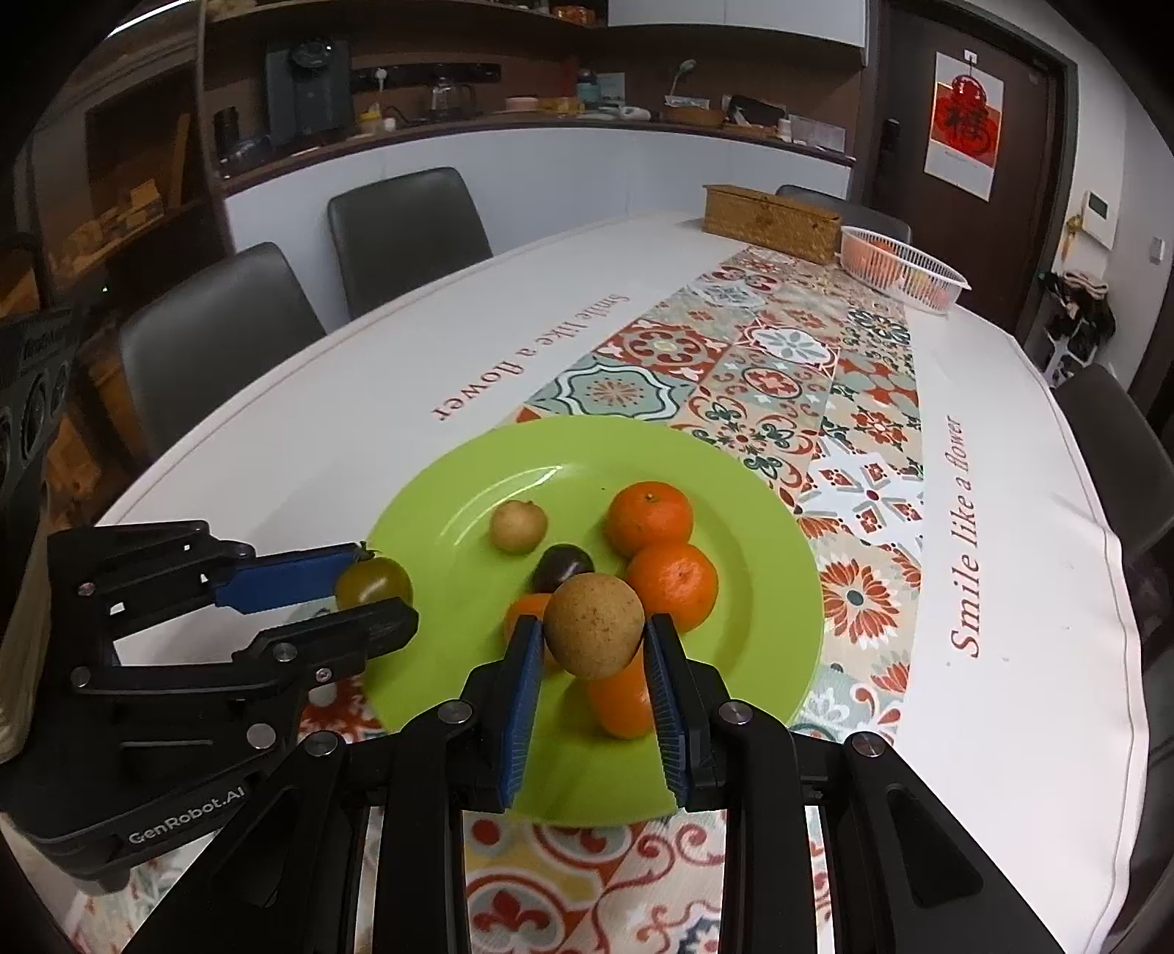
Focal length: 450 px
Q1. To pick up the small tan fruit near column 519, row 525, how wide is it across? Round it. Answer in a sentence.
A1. Edge to edge, the small tan fruit near column 519, row 525 spans 1 in.

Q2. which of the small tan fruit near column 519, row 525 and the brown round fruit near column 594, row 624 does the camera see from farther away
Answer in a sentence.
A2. Of the small tan fruit near column 519, row 525 and the brown round fruit near column 594, row 624, the more remote from the camera is the small tan fruit.

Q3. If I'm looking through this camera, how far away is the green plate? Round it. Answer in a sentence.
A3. The estimated depth of the green plate from the camera is 9 in.

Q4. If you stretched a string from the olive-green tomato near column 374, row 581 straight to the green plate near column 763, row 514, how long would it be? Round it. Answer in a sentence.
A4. The distance from the olive-green tomato to the green plate is 7 in.

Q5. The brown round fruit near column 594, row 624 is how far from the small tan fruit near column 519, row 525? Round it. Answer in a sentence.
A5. The vector from the small tan fruit near column 519, row 525 to the brown round fruit near column 594, row 624 has a length of 4 in.

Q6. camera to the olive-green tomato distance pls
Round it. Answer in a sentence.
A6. Measured from the camera, the olive-green tomato is 6 in away.

